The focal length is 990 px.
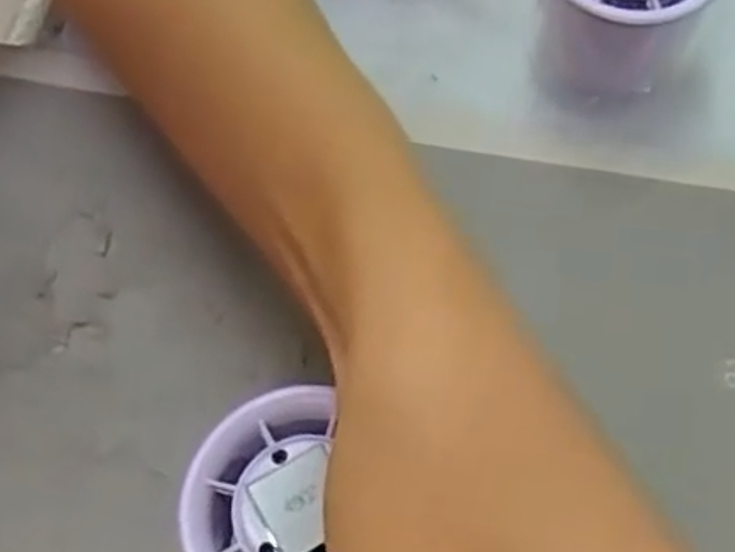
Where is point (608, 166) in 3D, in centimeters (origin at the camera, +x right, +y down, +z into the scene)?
(8.0, -3.7, 32.3)

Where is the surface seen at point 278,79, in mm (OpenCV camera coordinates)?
(-20, -45, 229)

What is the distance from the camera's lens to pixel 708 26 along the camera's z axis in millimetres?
350

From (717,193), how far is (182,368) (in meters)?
0.18

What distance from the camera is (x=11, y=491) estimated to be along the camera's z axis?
0.29 meters

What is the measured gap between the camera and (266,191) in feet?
0.75

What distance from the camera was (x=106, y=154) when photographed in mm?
339

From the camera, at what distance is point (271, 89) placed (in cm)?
22.7

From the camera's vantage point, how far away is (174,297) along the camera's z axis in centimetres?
31.3

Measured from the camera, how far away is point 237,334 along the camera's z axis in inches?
12.08

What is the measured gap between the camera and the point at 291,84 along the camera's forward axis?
0.23 metres

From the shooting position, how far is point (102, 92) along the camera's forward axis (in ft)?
1.13

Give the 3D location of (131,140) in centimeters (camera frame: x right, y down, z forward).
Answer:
(-7.9, -4.6, 34.1)
